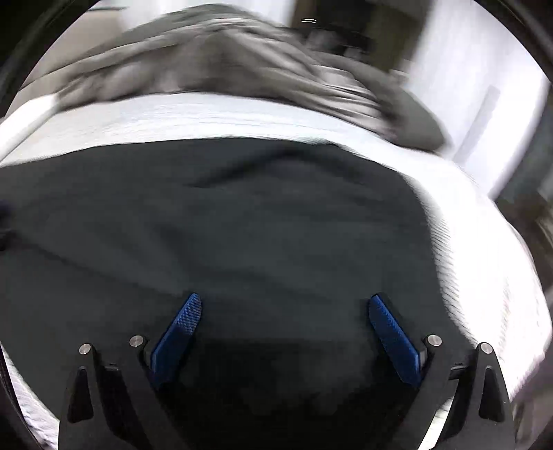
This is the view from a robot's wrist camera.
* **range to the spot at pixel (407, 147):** 0.49 metres.
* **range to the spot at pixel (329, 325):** 0.11 metres.
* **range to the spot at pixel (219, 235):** 0.14 metres.
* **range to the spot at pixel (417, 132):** 0.47 metres.
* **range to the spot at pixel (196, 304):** 0.10 metres.
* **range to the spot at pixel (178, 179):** 0.17 metres.
